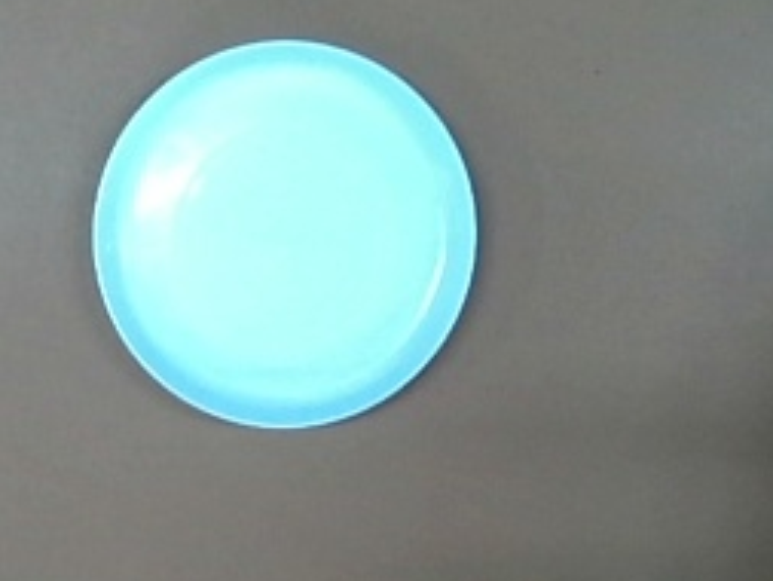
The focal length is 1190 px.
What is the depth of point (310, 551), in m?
0.616
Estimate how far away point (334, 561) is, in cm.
61.6
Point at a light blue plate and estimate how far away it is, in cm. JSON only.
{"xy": [285, 236], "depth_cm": 58.5}
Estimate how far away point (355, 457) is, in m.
0.607
